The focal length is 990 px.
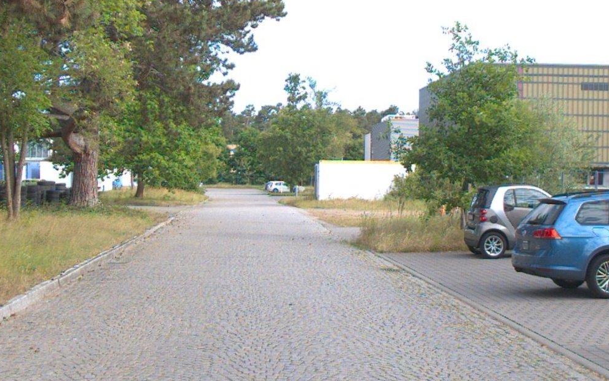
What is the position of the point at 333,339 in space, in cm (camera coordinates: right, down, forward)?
(28, 139, 977)

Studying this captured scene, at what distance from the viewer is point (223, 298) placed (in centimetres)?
1304

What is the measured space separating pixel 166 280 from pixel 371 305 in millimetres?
4238

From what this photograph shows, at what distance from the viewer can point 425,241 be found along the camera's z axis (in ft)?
80.5

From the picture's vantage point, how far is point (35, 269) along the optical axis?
48.1 feet

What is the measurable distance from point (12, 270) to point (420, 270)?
26.9 ft

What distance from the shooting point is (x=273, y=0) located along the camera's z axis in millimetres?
38601

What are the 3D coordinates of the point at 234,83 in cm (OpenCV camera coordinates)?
(-303, -443, 4304)

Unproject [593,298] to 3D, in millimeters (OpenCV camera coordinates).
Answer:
(4120, 1471, 14296)

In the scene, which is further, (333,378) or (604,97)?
(604,97)

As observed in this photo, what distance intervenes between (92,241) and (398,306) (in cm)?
1036

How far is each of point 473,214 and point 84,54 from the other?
10.1 meters

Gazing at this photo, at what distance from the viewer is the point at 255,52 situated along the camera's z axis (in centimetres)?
4010

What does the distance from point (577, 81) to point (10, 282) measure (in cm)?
7092

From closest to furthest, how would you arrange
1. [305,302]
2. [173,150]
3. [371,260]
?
1. [305,302]
2. [371,260]
3. [173,150]

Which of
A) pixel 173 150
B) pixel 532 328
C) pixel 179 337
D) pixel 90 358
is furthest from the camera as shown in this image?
pixel 173 150

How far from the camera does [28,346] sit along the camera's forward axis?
9.47 metres

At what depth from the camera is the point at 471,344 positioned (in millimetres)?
9904

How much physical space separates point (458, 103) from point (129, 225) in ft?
32.5

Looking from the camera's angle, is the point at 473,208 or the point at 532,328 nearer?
the point at 532,328

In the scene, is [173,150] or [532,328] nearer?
[532,328]

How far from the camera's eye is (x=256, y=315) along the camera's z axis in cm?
1138

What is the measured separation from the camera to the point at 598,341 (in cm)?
1077
